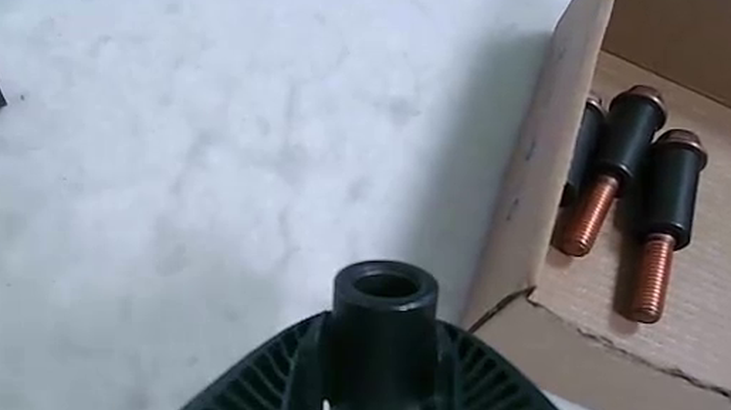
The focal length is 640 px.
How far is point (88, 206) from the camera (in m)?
0.185
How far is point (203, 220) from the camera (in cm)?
19.1
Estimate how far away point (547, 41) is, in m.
0.259
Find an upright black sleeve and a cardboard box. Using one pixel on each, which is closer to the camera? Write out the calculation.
Upright black sleeve: pixel (383, 359), depth: about 11.9 cm
Cardboard box: pixel (558, 132), depth: about 18.0 cm
Depths: 11.9 < 18.0
Closer to the camera: upright black sleeve
